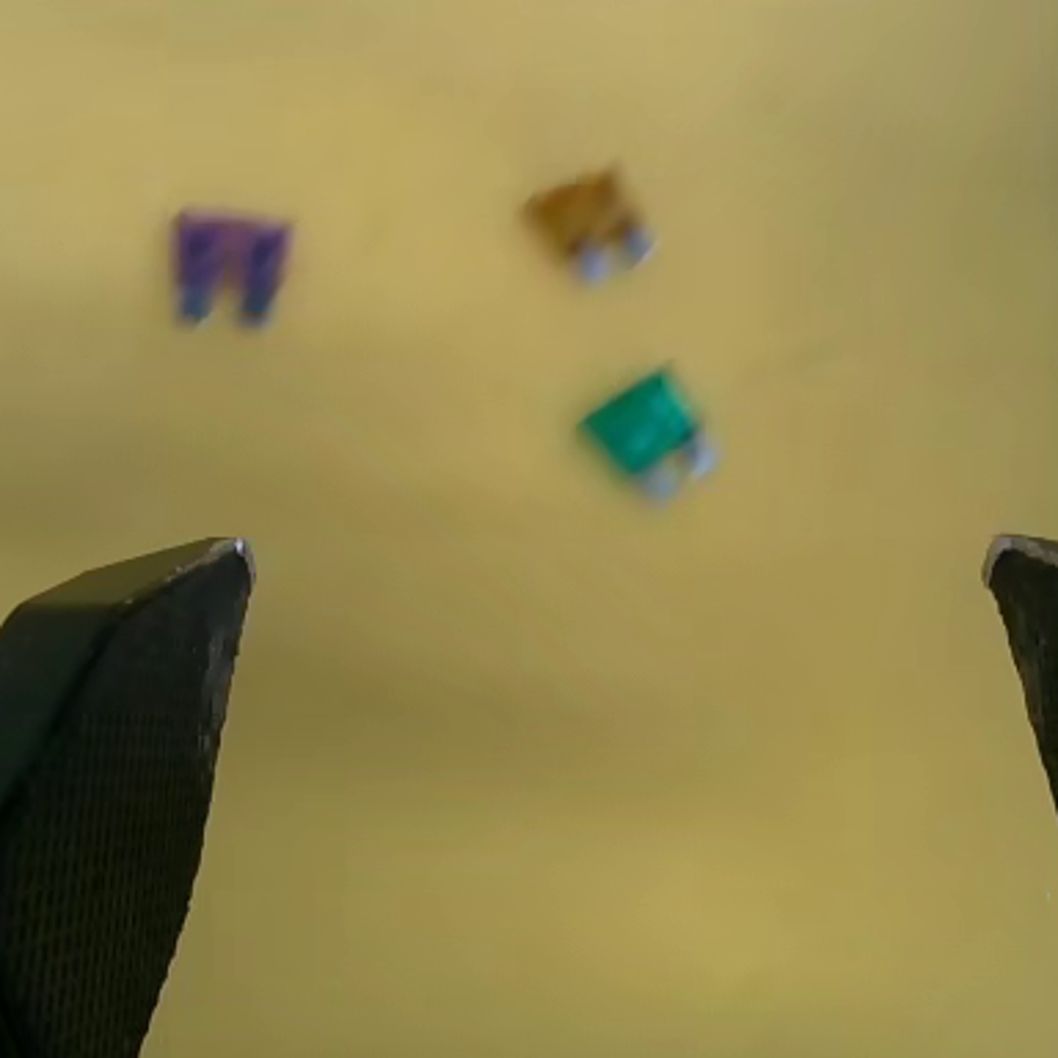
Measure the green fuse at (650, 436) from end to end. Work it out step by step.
True size ≈ 1.7 cm
Endpoints: (622, 395), (681, 482)
Apparent size = √((681 − 622)² + (482 − 395)²) = 105 px
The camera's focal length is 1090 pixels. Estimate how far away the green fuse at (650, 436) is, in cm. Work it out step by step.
Depth = focal length × true size ÷ apparent size = 1090 × 1.7 ÷ 105 = 17.6 cm
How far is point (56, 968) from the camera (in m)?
0.06
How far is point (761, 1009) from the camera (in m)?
0.14
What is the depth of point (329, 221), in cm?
18.4
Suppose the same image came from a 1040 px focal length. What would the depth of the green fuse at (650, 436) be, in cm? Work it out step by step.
Depth = focal length × true size ÷ apparent size = 1040 × 1.7 ÷ 105 = 16.8 cm
